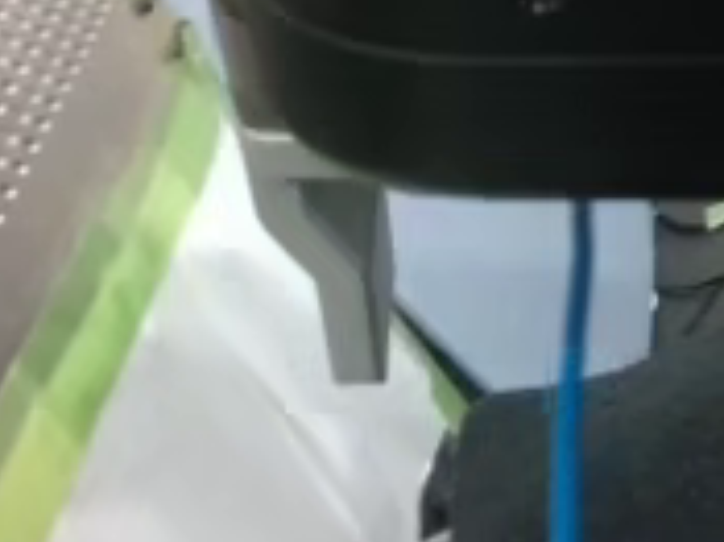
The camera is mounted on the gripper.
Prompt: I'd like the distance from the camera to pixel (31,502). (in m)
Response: 0.429 meters

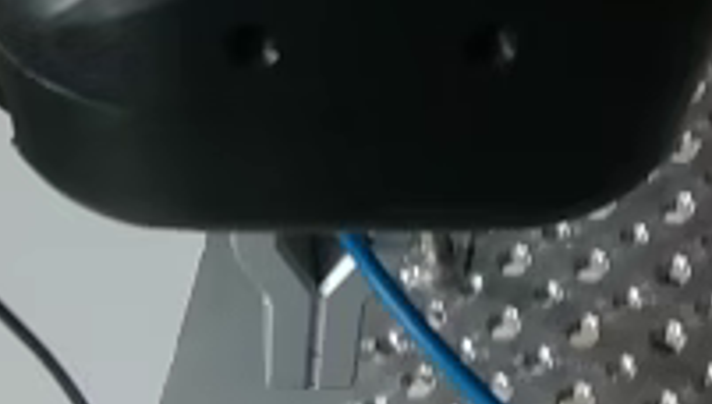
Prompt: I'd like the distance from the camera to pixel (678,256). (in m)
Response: 0.298 meters

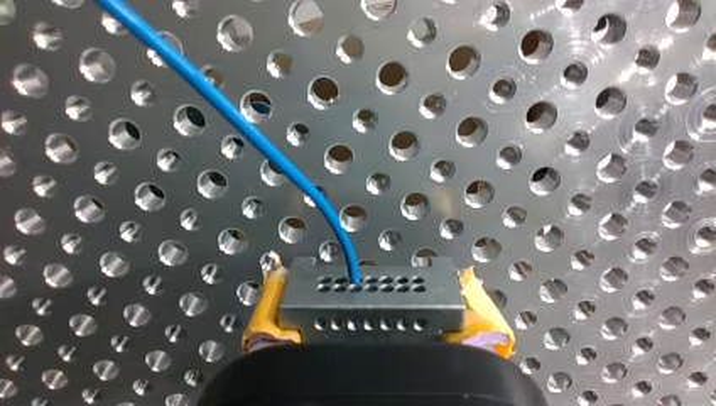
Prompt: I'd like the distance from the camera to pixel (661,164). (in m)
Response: 0.156 meters

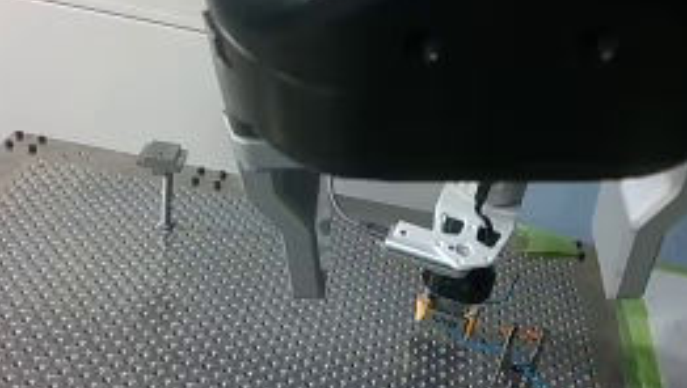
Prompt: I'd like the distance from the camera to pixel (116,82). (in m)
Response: 1.557 meters

